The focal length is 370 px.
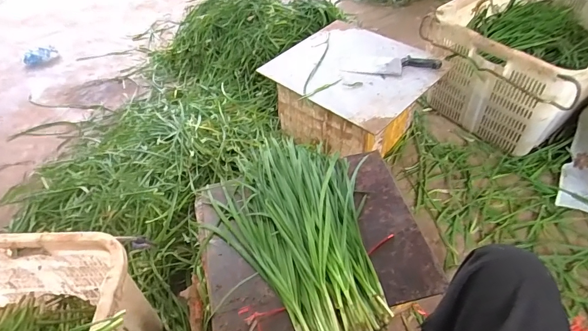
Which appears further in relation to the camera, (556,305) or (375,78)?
(375,78)

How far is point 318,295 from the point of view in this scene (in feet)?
2.09

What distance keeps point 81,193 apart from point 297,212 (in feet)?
2.65

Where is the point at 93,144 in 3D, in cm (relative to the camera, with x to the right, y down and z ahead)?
(-74.7, -7.8, 136.2)

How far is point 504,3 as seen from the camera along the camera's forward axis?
1.22 meters

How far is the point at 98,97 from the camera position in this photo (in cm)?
162.8

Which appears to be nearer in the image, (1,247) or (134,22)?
(1,247)

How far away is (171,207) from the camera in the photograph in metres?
1.04

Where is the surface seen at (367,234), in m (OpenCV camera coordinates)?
(0.159, 0.149, 0.792)

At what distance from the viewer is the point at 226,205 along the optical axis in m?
0.82

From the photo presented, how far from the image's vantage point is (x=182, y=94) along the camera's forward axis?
1472 millimetres

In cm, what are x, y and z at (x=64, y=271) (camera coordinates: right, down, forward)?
(-50.0, 23.1, 79.5)

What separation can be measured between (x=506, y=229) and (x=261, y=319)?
2.564 feet

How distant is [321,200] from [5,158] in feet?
4.37

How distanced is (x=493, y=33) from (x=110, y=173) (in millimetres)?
1327

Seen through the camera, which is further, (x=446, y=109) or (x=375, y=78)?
(x=446, y=109)

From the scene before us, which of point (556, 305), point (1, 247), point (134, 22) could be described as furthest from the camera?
point (134, 22)

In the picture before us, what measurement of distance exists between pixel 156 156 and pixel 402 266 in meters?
0.82

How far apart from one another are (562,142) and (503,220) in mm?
302

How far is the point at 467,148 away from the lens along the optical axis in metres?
1.21

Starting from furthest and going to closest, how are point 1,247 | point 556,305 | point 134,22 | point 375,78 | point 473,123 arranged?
1. point 134,22
2. point 473,123
3. point 375,78
4. point 1,247
5. point 556,305

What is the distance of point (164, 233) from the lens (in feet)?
3.32

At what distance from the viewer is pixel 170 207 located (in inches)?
40.92
